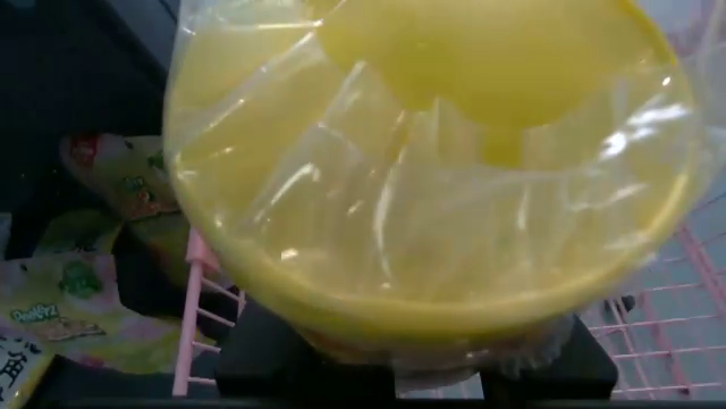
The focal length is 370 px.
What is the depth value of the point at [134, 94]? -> The depth is 336 millimeters.
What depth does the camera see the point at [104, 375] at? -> Roughly 438 millimeters from the viewpoint.
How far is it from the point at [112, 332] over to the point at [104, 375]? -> Roughly 167 millimeters in a straight line.
